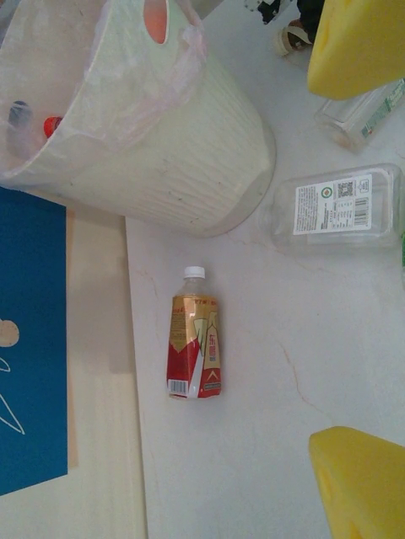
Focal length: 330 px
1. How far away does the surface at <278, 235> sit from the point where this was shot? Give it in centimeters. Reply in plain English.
The depth of the surface at <278, 235> is 39.9 centimetres.
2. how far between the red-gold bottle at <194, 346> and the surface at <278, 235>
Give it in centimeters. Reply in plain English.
Straight-line distance, the red-gold bottle at <194, 346> to the surface at <278, 235>: 17.9 centimetres.
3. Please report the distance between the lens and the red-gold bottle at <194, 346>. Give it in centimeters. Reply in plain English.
Relative to the camera, the red-gold bottle at <194, 346> sits at a depth of 43.7 centimetres.
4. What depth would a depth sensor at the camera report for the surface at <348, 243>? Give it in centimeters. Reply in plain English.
The photo places the surface at <348, 243> at a depth of 35.5 centimetres.
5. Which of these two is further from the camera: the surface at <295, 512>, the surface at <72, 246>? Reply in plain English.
Comparing the surface at <72, 246> and the surface at <295, 512>, the more distant object is the surface at <72, 246>.
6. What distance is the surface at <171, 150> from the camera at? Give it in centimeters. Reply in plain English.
From the viewpoint of this photo, the surface at <171, 150> is 33.0 centimetres away.
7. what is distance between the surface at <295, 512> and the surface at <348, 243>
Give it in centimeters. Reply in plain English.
From the surface at <295, 512> to the surface at <348, 243> it is 31.3 centimetres.
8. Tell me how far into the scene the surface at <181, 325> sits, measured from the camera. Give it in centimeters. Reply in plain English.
From the viewpoint of this photo, the surface at <181, 325> is 45.1 centimetres away.
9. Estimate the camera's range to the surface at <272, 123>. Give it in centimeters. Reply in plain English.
The distance between the camera and the surface at <272, 123> comes out to 49.4 centimetres.
